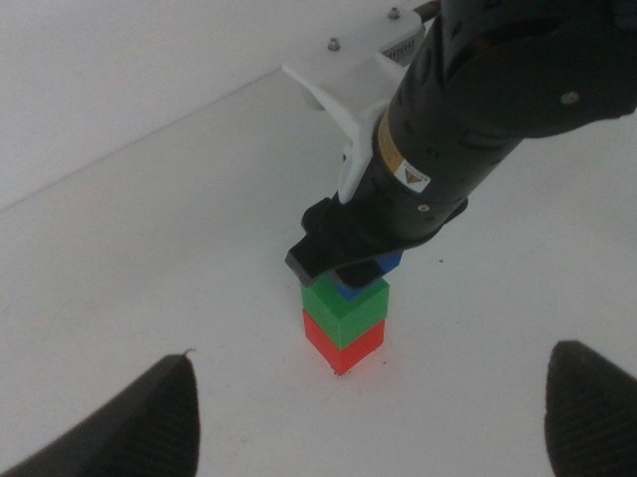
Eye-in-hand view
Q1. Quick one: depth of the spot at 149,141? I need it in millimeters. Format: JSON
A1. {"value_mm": 722}

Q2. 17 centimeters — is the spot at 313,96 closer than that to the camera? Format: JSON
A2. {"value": false}

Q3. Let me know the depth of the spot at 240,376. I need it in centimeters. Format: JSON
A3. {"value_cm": 53.2}

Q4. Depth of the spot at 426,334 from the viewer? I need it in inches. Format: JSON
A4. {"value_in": 21.5}

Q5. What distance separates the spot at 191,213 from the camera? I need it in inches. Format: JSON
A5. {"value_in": 25.7}

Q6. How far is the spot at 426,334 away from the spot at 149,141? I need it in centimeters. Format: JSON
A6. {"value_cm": 40.1}

